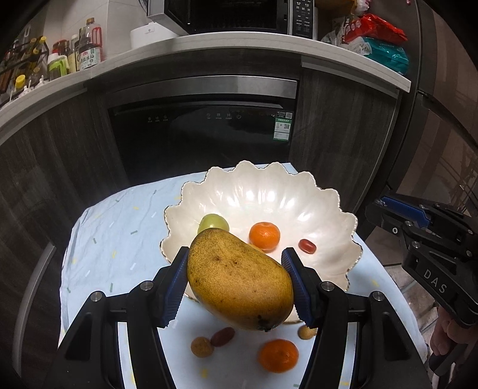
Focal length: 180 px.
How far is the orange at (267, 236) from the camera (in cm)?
27.0
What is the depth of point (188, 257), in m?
0.106
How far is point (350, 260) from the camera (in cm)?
20.1
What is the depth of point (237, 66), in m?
0.358
